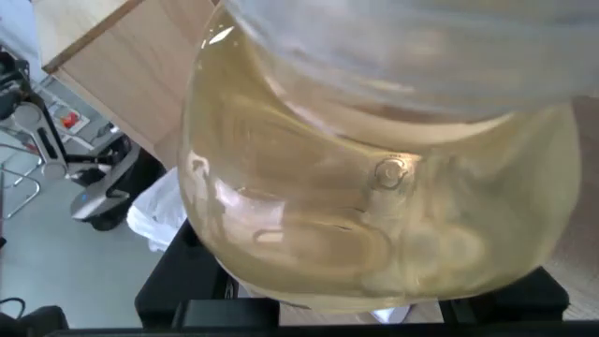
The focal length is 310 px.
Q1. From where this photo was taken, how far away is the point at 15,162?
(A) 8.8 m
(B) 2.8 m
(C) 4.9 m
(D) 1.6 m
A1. B

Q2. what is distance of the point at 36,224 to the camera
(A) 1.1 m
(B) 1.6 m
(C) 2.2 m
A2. C

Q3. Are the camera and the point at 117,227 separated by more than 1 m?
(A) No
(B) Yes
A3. B

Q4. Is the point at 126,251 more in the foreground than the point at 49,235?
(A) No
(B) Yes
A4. B

